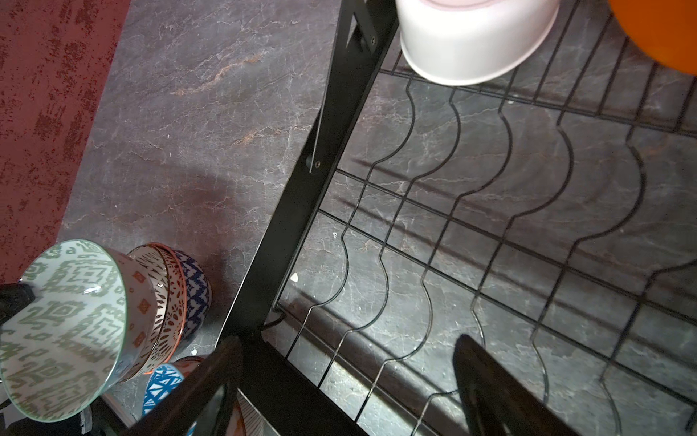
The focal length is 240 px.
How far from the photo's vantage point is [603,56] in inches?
6.82

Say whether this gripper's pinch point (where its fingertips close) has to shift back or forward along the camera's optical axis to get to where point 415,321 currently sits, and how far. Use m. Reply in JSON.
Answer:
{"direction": "forward", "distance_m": 0.105}

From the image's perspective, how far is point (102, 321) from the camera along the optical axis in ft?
0.744

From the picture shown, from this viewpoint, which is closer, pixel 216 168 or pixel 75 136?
pixel 216 168

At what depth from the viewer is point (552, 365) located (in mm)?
163

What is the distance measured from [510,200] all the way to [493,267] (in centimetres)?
5.0

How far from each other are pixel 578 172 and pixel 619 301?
3.17 inches

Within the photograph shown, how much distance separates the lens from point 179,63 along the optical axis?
378 millimetres

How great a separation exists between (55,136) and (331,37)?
0.566 m

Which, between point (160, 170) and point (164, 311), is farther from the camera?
point (160, 170)

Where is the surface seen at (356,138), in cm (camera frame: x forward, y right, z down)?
(24.2, 1.2, -6.8)

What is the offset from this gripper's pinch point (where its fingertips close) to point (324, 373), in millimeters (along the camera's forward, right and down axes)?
(128, -17, 86)

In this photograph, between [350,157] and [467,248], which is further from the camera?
[350,157]

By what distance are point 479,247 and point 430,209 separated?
0.049 metres

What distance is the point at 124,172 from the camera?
39.5 centimetres

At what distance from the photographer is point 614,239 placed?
16.0cm

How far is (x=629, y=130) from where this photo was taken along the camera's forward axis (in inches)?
6.43

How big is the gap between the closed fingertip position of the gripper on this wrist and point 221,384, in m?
0.042

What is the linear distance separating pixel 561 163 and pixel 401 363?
7.29 inches

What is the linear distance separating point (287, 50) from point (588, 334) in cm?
36.8

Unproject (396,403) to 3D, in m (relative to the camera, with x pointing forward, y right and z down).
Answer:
(0.197, 0.042, 0.144)

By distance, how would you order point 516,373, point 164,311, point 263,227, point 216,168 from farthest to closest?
point 216,168 → point 263,227 → point 164,311 → point 516,373

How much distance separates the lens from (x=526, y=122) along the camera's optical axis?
0.187 meters

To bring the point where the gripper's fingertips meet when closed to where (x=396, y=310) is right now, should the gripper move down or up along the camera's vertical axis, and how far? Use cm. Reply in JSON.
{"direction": "down", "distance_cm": 2.8}

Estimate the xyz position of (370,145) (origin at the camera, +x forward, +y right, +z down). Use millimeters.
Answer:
(235, 26, -59)

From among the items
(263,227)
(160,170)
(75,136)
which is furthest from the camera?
(75,136)

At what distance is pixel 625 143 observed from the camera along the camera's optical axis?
6.42 inches
